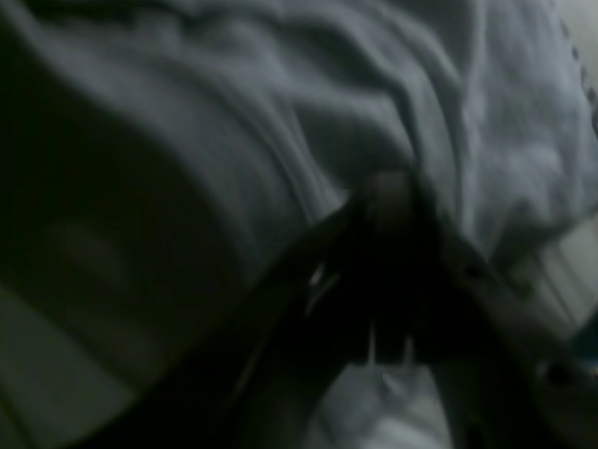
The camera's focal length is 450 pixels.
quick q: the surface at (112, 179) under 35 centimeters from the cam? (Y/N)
Y
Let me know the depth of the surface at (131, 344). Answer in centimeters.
It's roughly 16.0 centimeters from the lens.
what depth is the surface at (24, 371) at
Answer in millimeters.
Approximately 150 millimeters.
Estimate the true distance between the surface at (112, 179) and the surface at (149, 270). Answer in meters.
Somewhere around 0.032 meters.
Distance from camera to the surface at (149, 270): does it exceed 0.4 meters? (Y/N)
N
